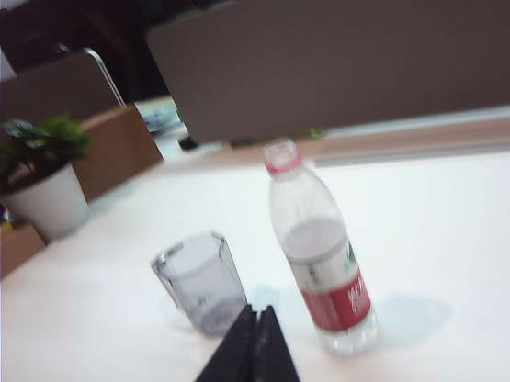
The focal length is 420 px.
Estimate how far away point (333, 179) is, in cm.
76.7
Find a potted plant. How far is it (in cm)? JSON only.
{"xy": [41, 193], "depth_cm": 89.9}
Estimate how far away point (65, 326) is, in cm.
63.2
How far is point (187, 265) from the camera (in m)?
0.505
